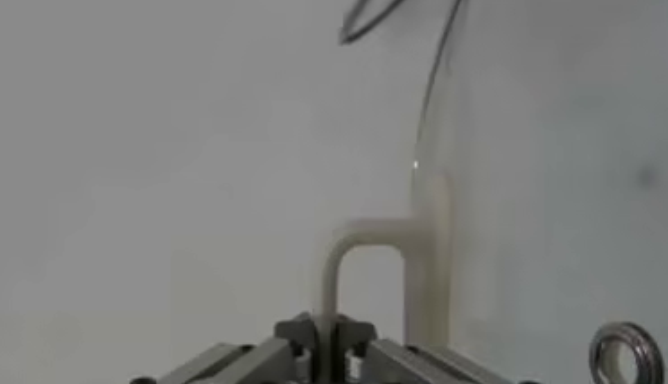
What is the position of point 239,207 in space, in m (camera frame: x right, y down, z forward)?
(-0.090, 0.014, 0.554)

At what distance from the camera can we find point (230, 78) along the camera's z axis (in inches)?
21.71

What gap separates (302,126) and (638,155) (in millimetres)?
305

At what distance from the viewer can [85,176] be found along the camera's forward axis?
20.94 inches

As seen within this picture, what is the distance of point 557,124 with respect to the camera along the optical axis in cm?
41.5

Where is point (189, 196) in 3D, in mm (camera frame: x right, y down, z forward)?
(-137, 4, 546)

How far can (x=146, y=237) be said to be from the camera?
21.30 inches

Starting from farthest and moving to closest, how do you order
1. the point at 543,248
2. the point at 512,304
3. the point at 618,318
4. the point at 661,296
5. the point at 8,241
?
the point at 8,241, the point at 512,304, the point at 543,248, the point at 618,318, the point at 661,296

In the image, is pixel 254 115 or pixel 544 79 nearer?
pixel 544 79

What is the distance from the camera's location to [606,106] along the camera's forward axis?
358mm

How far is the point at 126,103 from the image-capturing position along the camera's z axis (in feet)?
1.767

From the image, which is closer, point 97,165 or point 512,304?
point 512,304

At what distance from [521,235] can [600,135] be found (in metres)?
0.119

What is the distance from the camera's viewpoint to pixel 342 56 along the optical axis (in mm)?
561

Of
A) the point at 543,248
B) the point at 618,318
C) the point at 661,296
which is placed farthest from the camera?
the point at 543,248

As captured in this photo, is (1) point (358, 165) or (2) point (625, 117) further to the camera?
(1) point (358, 165)

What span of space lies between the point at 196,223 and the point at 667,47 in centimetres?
39.5

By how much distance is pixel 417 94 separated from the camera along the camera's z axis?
570mm

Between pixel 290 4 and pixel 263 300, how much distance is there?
0.281m

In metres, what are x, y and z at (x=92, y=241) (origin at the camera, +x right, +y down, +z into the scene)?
(-0.225, 0.046, 0.533)

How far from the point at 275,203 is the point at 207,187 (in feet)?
0.216

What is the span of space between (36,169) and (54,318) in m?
0.139

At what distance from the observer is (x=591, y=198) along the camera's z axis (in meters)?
0.368
